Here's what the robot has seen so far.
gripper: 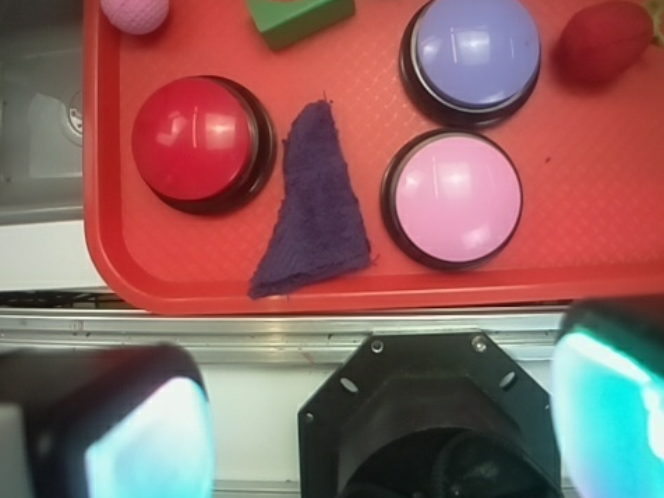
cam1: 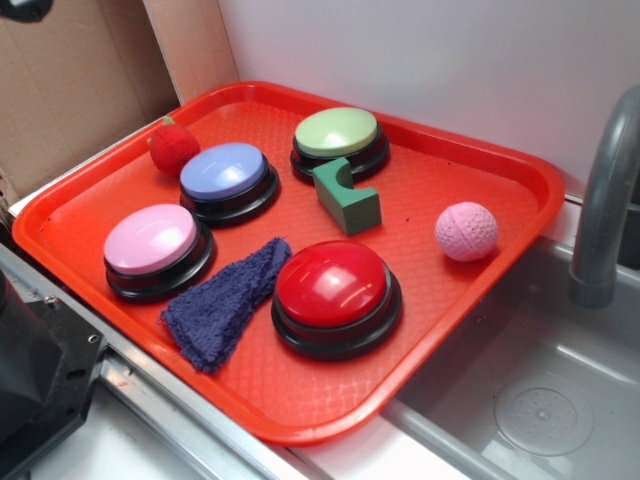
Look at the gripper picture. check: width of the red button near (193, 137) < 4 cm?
No.
